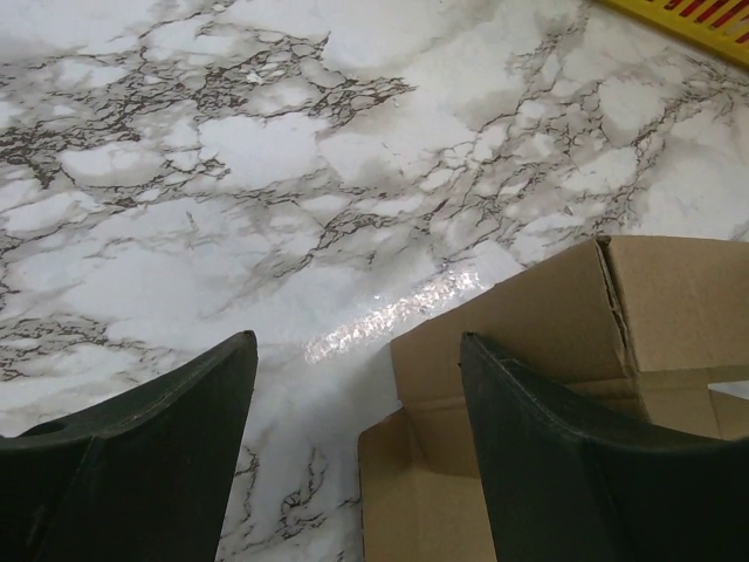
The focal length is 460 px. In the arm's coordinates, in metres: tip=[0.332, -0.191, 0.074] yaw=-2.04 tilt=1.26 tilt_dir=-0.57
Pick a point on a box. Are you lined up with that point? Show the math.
Box: pixel (636, 321)
Where the gripper would land if lowered straight down: (322, 375)
Offset right in the image ≈ 0.039 m
Offset up in the image ≈ -0.009 m, after correcting for the viewing angle (in raw pixels, the point is above the landing spot)
Image right, in the arm's axes = (cos(yaw), sin(yaw)) = (cos(-2.04), sin(-2.04)) = (-0.452, -0.892)
Image up, in the arm's axes = (-sin(yaw), cos(yaw)) = (0.892, -0.452)
Move = offset right × image right + offset up × image up = 0.039 × (-0.452, -0.892) + (-0.009) × (0.892, -0.452) = (-0.026, -0.031) m
New position = tip + move = (0.332, -0.191) + (-0.026, -0.031) = (0.306, -0.222) m
Distance to move = √((-0.026)² + (-0.031)²) = 0.040 m
Lined up (within 0.02 m)? 0.040 ≥ 0.02, so no
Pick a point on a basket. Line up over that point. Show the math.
Basket: pixel (714, 24)
Where the gripper would land if lowered straight down: (322, 375)
Offset right in the image ≈ 0.284 m
Offset up in the image ≈ 0.275 m
Image right, in the arm's axes = (cos(yaw), sin(yaw)) = (cos(-2.04), sin(-2.04)) = (-0.452, -0.892)
Image up, in the arm's axes = (-sin(yaw), cos(yaw)) = (0.892, -0.452)
Move = offset right × image right + offset up × image up = 0.284 × (-0.452, -0.892) + 0.275 × (0.892, -0.452) = (0.117, -0.378) m
New position = tip + move = (0.332, -0.191) + (0.117, -0.378) = (0.449, -0.569) m
Distance to move = √(0.117² + (-0.378)²) = 0.396 m
Lined up to begin with (within 0.02 m)? 0.396 ≥ 0.02, so no
